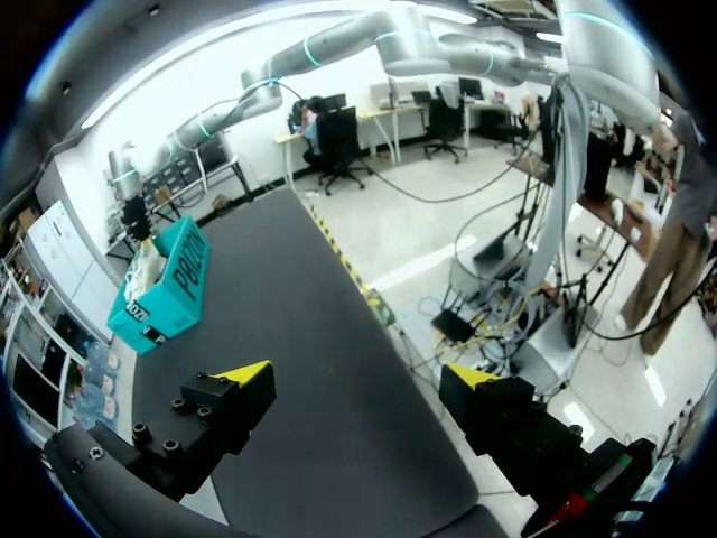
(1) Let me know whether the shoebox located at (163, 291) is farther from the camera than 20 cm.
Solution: yes
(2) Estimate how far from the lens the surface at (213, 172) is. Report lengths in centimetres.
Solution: 213 cm
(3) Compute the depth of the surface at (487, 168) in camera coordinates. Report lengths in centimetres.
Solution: 255 cm
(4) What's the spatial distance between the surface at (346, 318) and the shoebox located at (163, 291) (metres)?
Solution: 0.43 m
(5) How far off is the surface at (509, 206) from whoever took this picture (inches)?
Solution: 76 in
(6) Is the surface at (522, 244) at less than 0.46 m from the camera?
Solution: no
